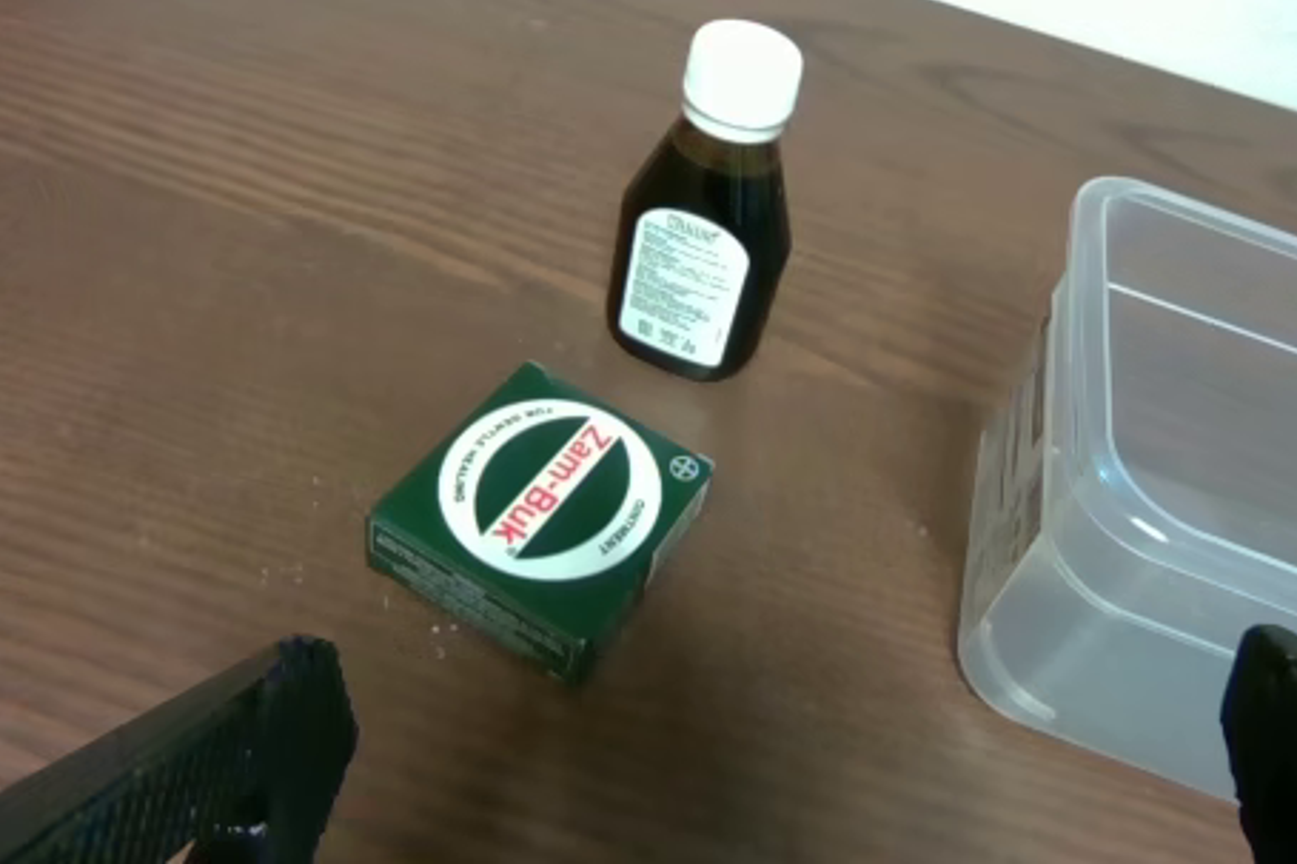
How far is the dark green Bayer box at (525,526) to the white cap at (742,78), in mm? About 127 millimetres
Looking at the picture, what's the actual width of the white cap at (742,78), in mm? About 29 millimetres
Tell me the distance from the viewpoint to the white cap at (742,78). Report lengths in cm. About 24.1 centimetres
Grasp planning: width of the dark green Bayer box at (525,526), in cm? About 6.3 centimetres
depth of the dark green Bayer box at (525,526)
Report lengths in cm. About 23.0 centimetres
